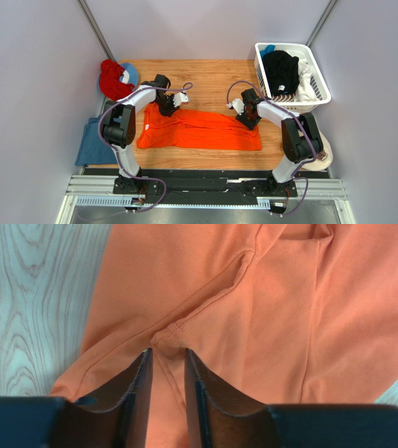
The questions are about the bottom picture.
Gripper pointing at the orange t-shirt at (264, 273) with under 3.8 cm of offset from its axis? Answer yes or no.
no
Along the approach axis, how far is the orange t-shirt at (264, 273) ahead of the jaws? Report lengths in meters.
0.038 m
